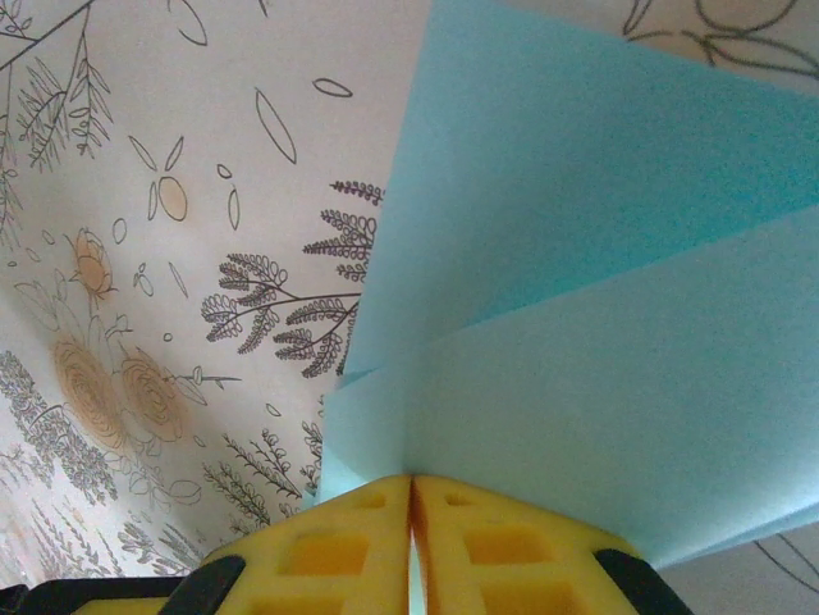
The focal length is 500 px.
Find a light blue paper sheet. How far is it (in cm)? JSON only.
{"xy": [641, 404], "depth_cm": 6.1}
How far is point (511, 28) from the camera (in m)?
0.057
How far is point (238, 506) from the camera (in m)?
0.133
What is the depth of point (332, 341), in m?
0.091
